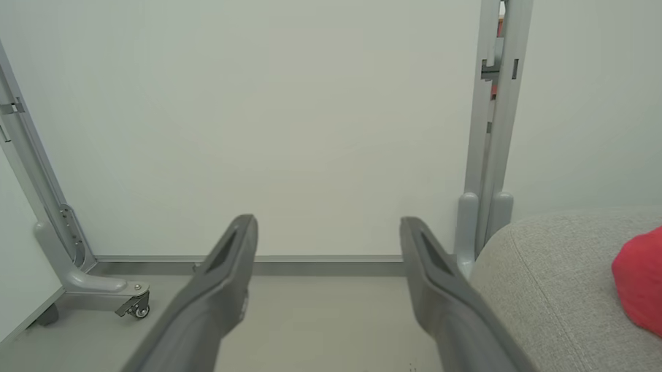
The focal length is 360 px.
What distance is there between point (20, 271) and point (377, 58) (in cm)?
81.2

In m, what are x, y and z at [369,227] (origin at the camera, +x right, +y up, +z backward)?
(0.086, -0.091, -0.788)

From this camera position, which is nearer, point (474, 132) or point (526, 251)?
point (526, 251)

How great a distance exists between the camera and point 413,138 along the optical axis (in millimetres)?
697

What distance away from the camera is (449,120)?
2.223 ft

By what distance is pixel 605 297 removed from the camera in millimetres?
310

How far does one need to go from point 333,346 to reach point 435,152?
425 mm

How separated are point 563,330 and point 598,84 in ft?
1.66

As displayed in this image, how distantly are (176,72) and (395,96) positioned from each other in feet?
1.38

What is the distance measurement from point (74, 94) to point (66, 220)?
32.1 cm

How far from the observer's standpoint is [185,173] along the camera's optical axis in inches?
30.24

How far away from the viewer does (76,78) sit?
0.69 metres

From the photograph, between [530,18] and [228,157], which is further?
[228,157]

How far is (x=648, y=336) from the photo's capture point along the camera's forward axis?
26.7 centimetres

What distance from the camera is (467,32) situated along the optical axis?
0.61m

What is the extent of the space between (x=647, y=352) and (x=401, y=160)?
0.50 m

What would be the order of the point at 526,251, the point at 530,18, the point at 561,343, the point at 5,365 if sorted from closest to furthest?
the point at 561,343
the point at 526,251
the point at 530,18
the point at 5,365

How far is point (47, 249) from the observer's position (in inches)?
28.58

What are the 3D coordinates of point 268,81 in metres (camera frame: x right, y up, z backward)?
(-0.116, 0.197, -0.672)

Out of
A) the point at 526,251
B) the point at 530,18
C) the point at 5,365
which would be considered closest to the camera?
the point at 526,251

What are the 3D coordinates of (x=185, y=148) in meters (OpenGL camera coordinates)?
(-0.307, 0.079, -0.742)

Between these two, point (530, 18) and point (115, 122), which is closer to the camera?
point (530, 18)

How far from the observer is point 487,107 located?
66.4 centimetres
